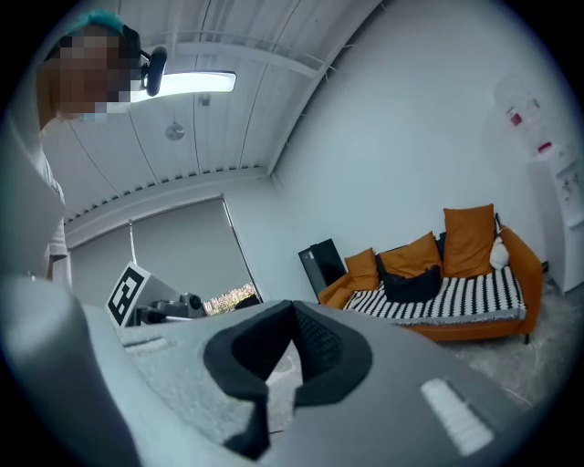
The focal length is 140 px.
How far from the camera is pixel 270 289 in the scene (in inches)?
77.52

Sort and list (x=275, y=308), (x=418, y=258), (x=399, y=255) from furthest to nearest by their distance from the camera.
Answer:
(x=399, y=255)
(x=418, y=258)
(x=275, y=308)

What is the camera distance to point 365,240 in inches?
58.63

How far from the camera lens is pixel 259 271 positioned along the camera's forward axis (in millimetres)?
2000

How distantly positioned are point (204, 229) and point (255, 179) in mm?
1293

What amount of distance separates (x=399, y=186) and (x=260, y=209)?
2009mm

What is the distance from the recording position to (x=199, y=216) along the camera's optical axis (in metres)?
2.05

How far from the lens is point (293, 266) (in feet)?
7.31

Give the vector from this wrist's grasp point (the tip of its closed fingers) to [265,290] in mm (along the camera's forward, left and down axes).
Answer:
(1832, 383, 799)

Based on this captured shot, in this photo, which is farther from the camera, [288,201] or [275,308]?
[288,201]

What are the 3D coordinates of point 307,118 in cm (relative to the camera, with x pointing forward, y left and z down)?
(161.8, -22.0, -162.6)

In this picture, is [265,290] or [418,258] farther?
[265,290]

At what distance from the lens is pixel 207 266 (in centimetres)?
188.2

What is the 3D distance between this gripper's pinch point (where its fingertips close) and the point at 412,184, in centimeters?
141.8

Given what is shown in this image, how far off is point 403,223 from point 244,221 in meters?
2.12

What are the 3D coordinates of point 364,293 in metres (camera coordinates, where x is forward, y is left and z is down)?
(1.218, -0.715, 0.598)

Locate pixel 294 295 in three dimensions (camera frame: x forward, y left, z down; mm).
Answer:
(2069, -30, 980)

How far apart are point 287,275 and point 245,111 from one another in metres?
2.40

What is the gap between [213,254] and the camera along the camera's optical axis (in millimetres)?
1976

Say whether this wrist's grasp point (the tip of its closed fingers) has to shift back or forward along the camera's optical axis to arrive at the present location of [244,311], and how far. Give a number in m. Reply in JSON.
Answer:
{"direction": "back", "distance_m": 0.021}

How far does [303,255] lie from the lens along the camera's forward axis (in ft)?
6.35

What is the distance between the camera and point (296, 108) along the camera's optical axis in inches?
57.67

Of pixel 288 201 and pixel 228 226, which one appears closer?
pixel 228 226

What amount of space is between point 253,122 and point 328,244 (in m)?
2.01

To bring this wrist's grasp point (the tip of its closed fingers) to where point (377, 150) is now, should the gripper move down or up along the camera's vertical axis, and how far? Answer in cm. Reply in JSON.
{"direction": "up", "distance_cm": 84.9}

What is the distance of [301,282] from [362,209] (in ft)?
4.79

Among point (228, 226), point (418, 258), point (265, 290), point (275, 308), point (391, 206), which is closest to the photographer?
point (275, 308)
